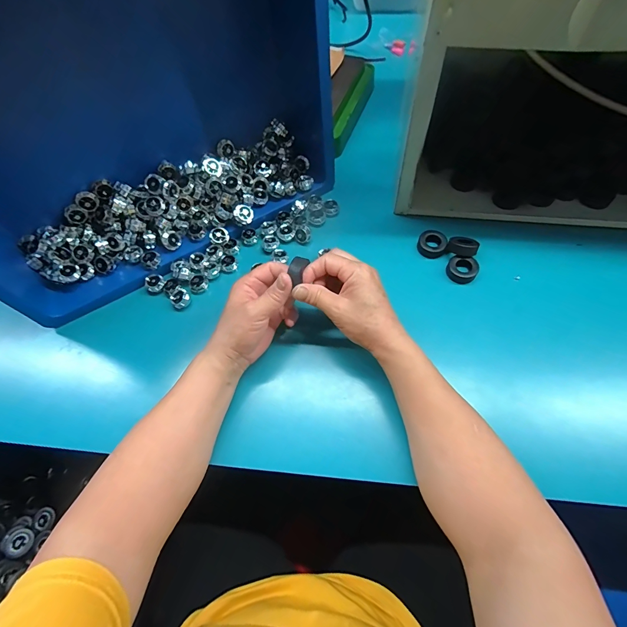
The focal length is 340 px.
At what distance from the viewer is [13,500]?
0.56 metres

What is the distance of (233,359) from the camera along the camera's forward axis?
1.152 ft

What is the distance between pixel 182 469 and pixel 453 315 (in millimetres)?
367

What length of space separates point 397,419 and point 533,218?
0.36m

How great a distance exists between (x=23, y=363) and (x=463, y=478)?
4.702 ft

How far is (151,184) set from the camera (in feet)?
1.48

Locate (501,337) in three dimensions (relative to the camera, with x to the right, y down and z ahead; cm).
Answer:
(23.8, 3.1, 42.7)

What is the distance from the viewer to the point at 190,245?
47.5 cm

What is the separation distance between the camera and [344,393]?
15.22 inches

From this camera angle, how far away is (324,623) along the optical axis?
33.3 cm

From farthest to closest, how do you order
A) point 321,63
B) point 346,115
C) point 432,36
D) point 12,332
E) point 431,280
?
point 12,332 → point 346,115 → point 431,280 → point 321,63 → point 432,36

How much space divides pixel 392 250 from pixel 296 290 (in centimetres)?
19.7

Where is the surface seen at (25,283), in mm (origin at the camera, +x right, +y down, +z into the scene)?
(-377, -39, 442)

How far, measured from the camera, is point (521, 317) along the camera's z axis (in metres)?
0.42

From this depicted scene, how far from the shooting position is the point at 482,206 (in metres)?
0.50

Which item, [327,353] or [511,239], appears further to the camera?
[511,239]

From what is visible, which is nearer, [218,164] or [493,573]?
[493,573]

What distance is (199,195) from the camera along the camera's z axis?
47.7 cm

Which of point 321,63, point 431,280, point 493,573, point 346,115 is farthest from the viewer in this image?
point 346,115

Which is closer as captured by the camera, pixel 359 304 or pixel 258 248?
pixel 359 304

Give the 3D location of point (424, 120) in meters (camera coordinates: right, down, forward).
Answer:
(0.124, -0.215, 0.377)

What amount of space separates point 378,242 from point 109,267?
1.215 ft

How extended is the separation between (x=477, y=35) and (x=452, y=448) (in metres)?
0.37
